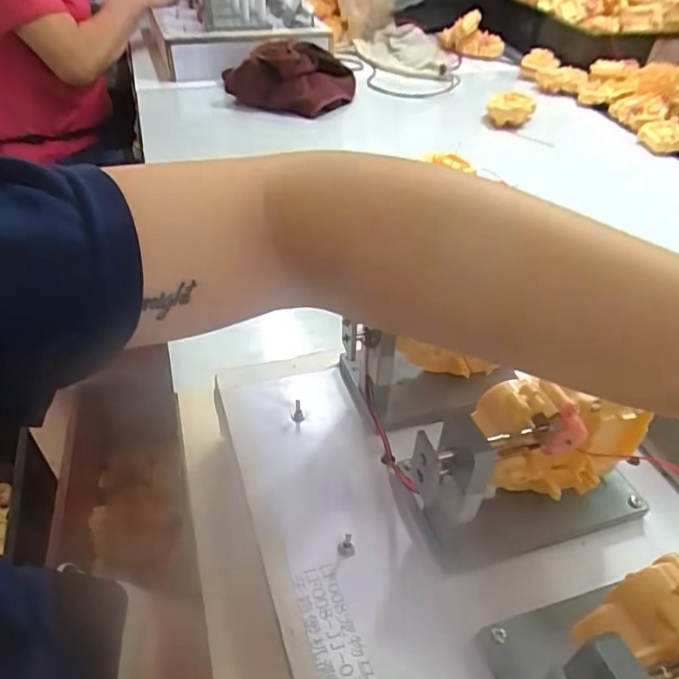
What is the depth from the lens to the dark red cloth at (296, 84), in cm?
98.9
